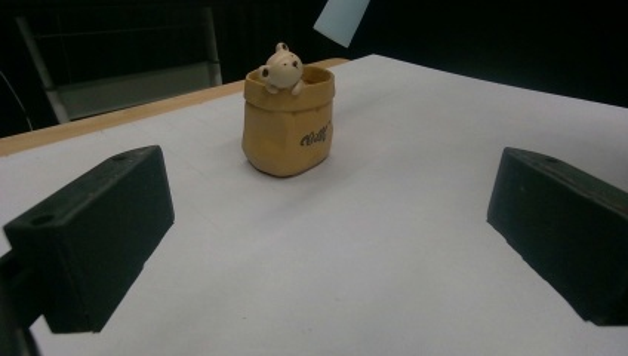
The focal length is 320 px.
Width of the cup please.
approx. 7.2 centimeters
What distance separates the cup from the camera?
approx. 25.3 centimeters
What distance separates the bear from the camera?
approx. 22.4 centimeters
